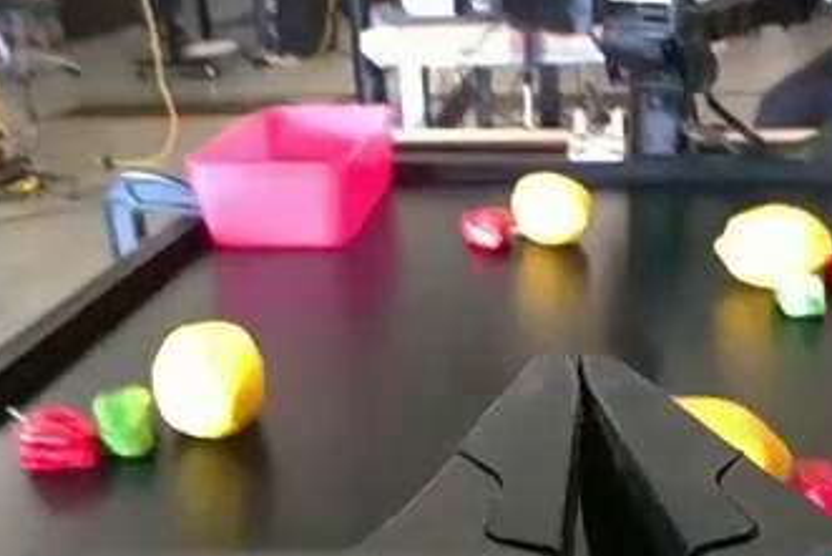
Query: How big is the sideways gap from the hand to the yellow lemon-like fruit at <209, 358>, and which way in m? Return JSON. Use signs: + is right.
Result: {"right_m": -0.152}
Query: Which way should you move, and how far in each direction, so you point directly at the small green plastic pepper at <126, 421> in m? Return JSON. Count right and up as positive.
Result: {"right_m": -0.191, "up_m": -0.151}
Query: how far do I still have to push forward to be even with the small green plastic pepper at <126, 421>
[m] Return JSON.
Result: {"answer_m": 0.235}
